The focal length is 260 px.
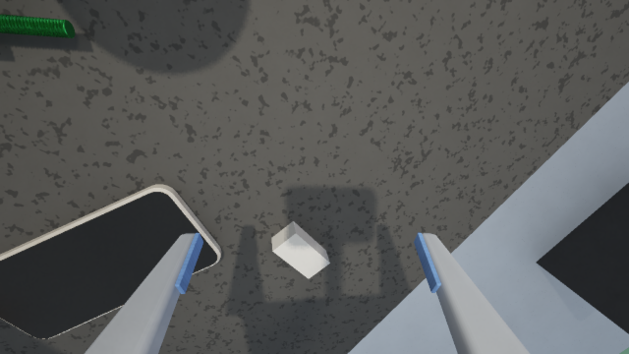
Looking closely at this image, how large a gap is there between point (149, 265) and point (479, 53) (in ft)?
0.921

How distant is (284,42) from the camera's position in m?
0.154

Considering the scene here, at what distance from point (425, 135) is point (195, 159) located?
0.551ft

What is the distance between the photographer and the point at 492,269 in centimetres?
163.0

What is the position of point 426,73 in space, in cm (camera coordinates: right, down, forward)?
(7.7, -7.1, 17.9)

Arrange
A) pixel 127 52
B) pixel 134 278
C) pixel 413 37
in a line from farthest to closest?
pixel 134 278 > pixel 413 37 > pixel 127 52

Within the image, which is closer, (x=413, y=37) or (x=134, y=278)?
(x=413, y=37)

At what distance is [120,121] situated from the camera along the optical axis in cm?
15.6

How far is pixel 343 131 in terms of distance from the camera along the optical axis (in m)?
0.186

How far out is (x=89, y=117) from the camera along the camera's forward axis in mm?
152

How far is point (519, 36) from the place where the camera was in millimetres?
181

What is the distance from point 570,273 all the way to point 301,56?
83.76 inches

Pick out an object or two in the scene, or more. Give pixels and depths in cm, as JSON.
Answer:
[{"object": "bolt", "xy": [35, 27], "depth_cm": 12.0}, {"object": "block", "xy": [300, 250], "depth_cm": 20.6}, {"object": "phone", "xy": [94, 262], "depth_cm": 18.4}]

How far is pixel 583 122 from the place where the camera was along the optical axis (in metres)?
0.225

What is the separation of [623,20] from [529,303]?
239.5 cm

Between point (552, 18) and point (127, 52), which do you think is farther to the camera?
point (552, 18)

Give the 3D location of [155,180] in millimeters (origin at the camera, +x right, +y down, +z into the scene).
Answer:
(-106, 2, 175)

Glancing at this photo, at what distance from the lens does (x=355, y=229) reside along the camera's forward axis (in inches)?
8.99
